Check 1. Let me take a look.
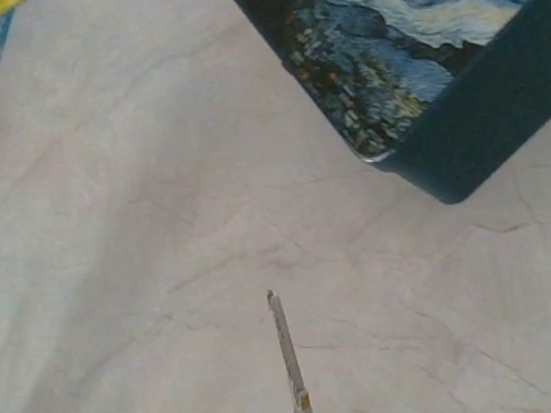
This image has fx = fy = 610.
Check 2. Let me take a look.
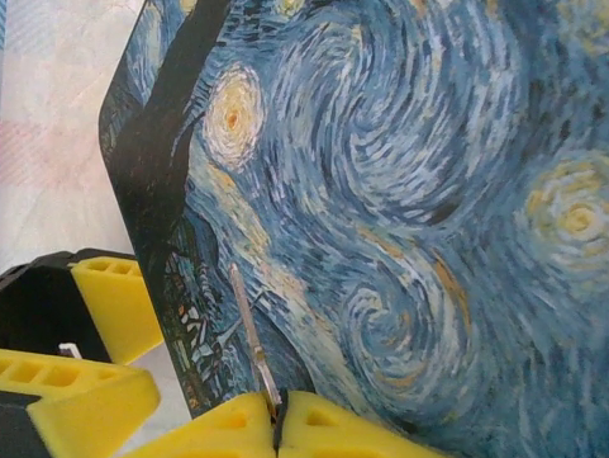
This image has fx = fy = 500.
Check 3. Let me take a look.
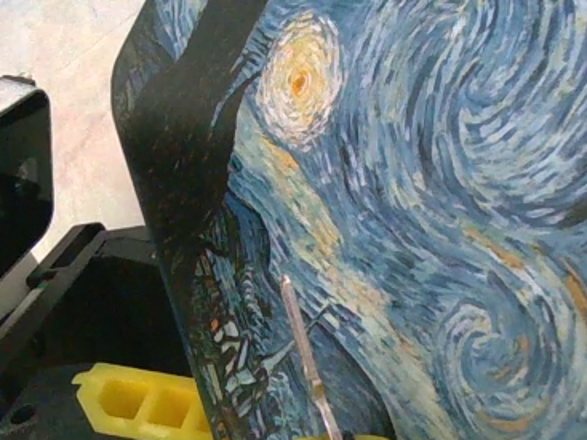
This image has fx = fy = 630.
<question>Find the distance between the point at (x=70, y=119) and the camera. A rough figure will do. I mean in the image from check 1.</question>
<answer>About 599mm</answer>
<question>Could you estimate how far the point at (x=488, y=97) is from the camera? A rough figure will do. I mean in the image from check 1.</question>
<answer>About 246mm</answer>
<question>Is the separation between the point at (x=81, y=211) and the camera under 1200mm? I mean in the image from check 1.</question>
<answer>Yes</answer>
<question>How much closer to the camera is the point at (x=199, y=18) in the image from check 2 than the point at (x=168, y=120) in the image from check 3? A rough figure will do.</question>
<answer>25mm</answer>
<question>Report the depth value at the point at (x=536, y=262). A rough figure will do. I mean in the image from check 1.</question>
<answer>About 265mm</answer>
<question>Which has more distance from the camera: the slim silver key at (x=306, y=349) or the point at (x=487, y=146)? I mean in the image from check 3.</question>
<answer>The slim silver key at (x=306, y=349)</answer>
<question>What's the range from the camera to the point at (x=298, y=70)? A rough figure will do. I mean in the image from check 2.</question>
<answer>About 99mm</answer>
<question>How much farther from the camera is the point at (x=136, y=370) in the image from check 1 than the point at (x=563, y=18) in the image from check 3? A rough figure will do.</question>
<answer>356mm</answer>
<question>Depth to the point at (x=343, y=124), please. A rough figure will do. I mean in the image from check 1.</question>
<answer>About 265mm</answer>
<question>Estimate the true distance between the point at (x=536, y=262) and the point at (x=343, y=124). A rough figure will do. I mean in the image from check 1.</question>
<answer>About 107mm</answer>
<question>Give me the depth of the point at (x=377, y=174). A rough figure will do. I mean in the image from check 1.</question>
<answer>About 338mm</answer>
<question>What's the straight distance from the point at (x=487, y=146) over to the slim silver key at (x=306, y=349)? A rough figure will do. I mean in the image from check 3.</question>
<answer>About 45mm</answer>
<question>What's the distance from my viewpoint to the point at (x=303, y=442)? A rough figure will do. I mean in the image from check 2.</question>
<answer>About 72mm</answer>
